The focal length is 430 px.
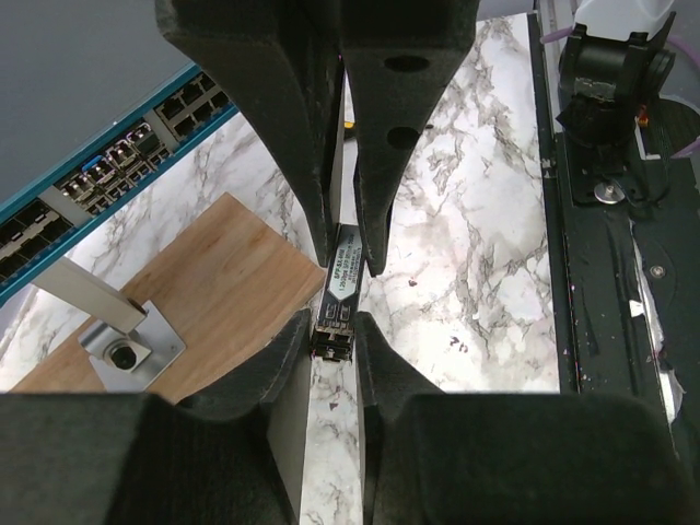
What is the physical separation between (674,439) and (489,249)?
0.227 metres

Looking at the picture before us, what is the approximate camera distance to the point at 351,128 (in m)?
0.590

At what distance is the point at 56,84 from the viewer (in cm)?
25.5

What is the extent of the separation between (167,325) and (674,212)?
564 millimetres

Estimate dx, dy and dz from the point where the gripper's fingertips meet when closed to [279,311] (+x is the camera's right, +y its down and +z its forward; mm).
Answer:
(-77, 30, 335)

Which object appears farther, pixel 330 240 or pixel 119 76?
pixel 119 76

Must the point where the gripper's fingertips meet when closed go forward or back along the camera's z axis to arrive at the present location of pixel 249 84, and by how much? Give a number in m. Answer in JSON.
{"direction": "back", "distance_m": 0.062}

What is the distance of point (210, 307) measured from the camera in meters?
0.512

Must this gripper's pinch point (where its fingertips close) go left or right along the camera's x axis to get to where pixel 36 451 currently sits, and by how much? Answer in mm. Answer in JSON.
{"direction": "left", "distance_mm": 17}

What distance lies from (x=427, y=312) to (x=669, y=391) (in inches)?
8.53

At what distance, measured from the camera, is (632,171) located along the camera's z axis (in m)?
0.452

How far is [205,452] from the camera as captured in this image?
1.93 inches

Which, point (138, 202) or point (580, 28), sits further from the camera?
point (138, 202)

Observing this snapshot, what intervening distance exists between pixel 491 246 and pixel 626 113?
0.188m

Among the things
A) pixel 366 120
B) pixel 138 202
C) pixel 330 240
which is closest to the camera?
pixel 366 120

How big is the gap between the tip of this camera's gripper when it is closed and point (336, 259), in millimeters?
24

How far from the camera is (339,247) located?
16.2cm

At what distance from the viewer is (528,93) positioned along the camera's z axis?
0.556 m

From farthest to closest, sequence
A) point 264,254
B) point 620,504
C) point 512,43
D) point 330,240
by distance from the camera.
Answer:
1. point 512,43
2. point 264,254
3. point 330,240
4. point 620,504

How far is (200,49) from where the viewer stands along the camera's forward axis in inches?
2.89

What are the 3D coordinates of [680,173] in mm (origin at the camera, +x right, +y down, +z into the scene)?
(340, -98, 440)

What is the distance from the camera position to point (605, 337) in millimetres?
388

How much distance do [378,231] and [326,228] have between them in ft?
0.059

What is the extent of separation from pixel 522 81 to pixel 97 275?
2.140 feet

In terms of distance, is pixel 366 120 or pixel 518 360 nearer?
pixel 366 120

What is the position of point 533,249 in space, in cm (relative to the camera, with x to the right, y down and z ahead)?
(18.8, -1.9, 44.8)

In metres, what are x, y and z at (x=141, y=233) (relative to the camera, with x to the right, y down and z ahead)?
(-0.314, -0.051, 0.632)
